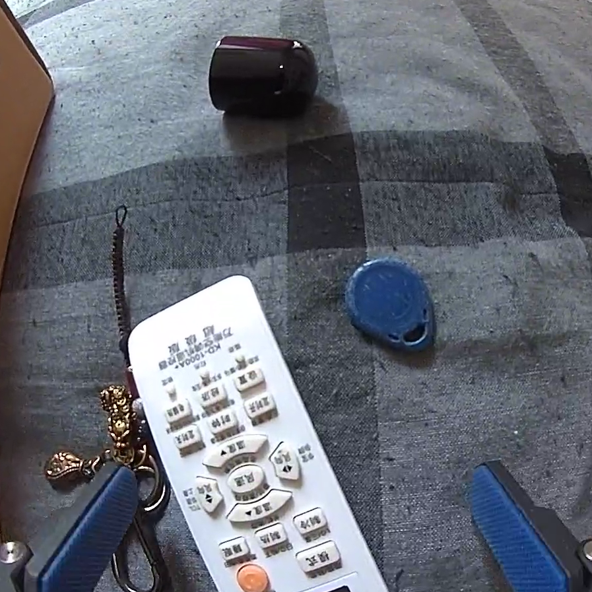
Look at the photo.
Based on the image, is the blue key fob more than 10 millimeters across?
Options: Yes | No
Yes
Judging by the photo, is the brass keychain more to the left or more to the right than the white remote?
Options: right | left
left
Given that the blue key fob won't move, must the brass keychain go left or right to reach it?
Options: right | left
right
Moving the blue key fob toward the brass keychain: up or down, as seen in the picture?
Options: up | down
down
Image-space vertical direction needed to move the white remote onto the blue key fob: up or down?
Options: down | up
up
